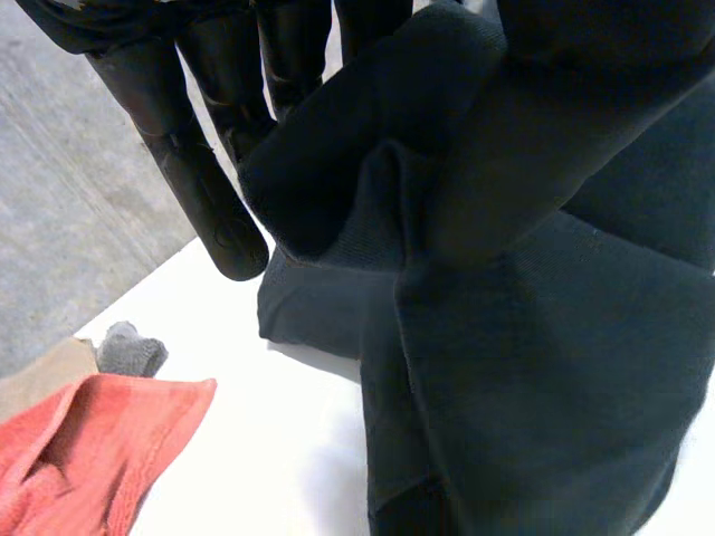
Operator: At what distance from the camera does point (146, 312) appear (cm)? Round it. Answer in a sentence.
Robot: From the viewpoint of this photo, point (146, 312) is 52 centimetres away.
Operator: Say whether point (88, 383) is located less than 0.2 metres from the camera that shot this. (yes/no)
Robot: no
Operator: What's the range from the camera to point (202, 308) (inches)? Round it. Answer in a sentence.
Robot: Point (202, 308) appears at a camera distance of 18 inches.
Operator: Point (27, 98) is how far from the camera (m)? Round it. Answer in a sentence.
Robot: The camera sees point (27, 98) at a depth of 0.54 metres.
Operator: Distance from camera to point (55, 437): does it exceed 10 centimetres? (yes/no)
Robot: yes
